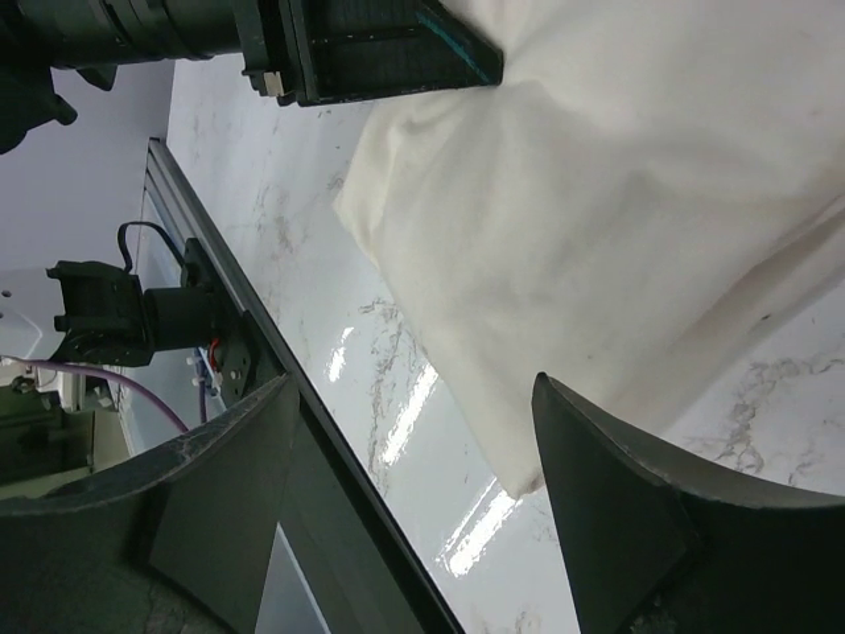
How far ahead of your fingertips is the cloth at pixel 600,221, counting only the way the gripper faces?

Approximately 7.1 centimeters

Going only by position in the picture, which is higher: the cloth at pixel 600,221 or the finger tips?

The cloth at pixel 600,221

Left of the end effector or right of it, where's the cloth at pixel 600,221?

Right

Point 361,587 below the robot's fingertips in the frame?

Yes

